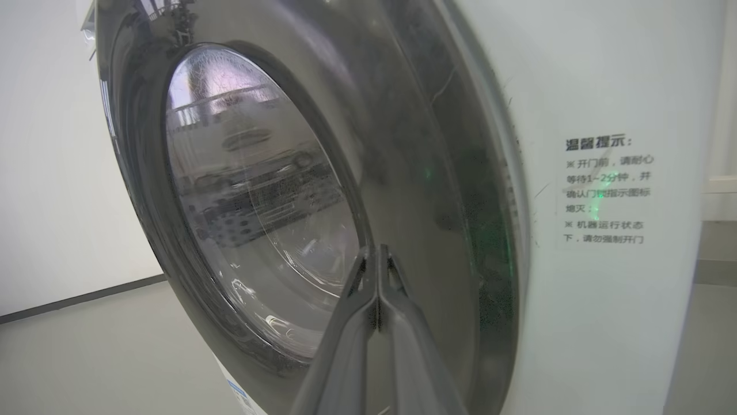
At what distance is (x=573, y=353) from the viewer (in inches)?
5.97

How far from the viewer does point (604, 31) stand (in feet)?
0.330

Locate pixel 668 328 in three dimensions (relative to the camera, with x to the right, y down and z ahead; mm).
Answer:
(135, 43, 120)

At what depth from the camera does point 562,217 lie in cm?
13.7

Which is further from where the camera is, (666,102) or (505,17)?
(505,17)

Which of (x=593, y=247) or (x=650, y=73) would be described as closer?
(x=650, y=73)

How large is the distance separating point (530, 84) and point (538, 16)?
26 millimetres

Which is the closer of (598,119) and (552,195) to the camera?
(598,119)

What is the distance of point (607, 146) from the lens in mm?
111

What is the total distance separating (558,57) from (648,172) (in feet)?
0.192

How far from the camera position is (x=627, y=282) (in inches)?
4.85

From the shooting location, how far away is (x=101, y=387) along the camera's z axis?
839 mm

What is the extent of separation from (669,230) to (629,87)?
0.192 feet

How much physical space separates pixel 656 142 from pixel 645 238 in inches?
1.54

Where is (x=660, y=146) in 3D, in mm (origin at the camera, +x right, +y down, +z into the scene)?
(112, -33, 102)

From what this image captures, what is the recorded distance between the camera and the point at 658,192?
0.348 ft

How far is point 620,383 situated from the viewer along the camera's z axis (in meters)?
0.141

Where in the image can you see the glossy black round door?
(258, 189)
